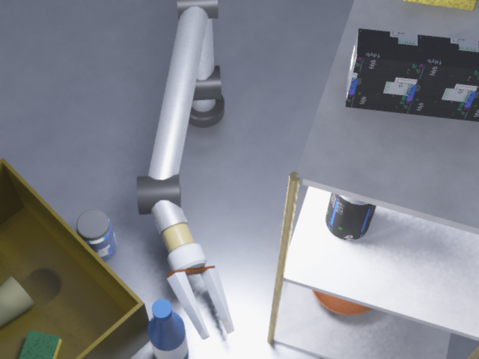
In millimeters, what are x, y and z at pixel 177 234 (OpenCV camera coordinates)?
(-107, 94, 1266)

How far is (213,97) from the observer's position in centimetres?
147.8

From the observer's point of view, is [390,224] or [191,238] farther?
[191,238]

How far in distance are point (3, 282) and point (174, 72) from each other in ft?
1.65

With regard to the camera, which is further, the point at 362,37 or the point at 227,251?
the point at 227,251

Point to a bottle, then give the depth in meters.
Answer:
(167, 332), 1.153 meters

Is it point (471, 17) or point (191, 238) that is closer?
point (471, 17)

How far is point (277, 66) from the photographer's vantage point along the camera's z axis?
1636 mm

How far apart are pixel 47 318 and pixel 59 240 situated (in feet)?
0.49

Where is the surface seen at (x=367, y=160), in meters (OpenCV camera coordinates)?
(0.143, -0.021, 0.831)

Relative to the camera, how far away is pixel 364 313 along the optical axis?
4.389 feet

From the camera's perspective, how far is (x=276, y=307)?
1157mm

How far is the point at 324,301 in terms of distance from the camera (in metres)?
1.33

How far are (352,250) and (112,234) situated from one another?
0.48m

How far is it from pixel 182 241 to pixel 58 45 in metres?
0.65

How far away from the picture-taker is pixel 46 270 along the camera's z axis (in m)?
1.38

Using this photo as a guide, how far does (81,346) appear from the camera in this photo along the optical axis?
1.31m

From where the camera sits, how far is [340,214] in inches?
40.68
